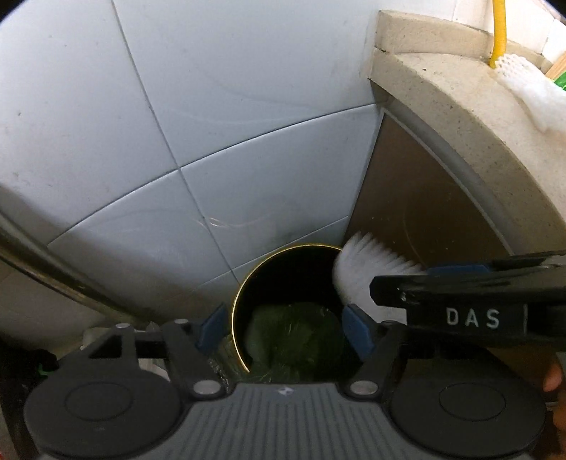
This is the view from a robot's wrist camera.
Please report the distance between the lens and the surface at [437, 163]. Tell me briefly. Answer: The camera is 22.4 centimetres from the surface at [437, 163].
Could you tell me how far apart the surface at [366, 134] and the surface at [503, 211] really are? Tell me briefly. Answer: It comes to 18.8 centimetres.
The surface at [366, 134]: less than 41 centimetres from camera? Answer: Yep
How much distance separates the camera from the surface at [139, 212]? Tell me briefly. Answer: Roughly 24.7 centimetres.
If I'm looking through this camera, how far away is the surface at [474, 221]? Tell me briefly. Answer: That's 20.5 centimetres.
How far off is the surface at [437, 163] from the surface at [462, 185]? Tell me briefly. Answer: Straight line: 3.3 centimetres.
